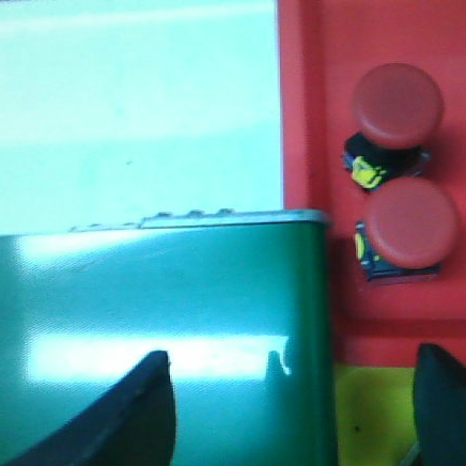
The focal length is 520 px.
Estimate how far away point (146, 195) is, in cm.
30.6
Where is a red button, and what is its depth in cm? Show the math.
Pixel: (398, 106)
Edges: (353, 106), (443, 106)
Size in pixels = 443 - 353 = 90 px
Real size ≈ 3.7 cm
Distance from the camera = focal length × real size / size in pixels = 520 × 3.7 / 90 = 21.4 cm
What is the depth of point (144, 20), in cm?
33.3
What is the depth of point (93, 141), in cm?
31.8
